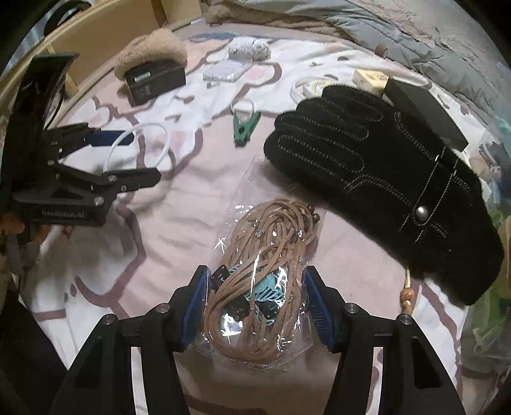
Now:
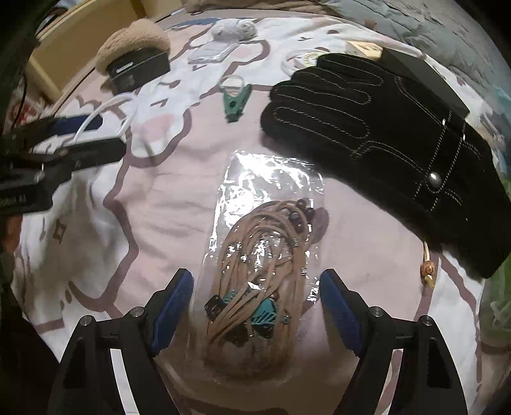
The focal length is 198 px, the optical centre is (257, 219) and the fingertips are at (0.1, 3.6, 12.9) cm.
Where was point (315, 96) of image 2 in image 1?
[317, 128]
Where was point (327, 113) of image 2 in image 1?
[327, 145]
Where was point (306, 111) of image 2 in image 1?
[308, 142]
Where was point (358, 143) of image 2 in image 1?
[353, 176]
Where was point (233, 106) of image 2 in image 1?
[242, 132]
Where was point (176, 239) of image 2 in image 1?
[181, 250]
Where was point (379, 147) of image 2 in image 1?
[372, 181]
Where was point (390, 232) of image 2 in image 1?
[375, 259]
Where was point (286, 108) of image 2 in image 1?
[289, 138]
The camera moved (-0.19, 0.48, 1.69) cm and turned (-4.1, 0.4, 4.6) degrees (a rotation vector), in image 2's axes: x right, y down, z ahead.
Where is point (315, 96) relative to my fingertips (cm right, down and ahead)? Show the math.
Same point in image 1: (317, 128)
Lens distortion: too large to triangulate
Estimated depth: about 13.4 cm
Right of the camera: about 4.8 cm
Down from the camera: about -10.1 cm
Offset = (right, down, depth) - fingertips = (4.8, -10.1, 13.4) - (0.1, 3.6, 12.9) = (4.7, -13.7, 0.5) cm
Between the fingers? no
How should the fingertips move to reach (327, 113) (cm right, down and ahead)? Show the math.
Same point in image 1: (327, 145)
Lens distortion: too large to triangulate
Estimated depth: about 12.8 cm
Right of the camera: about 5.3 cm
Down from the camera: about -8.1 cm
Offset = (right, down, depth) - fingertips = (5.3, -8.1, 12.8) - (0.1, 3.6, 12.9) = (5.2, -11.7, -0.1) cm
Between the fingers? no
